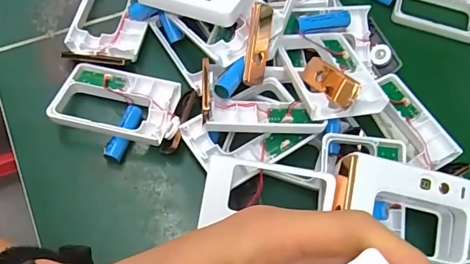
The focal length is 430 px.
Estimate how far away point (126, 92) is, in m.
0.355
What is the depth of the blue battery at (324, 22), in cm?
38.6
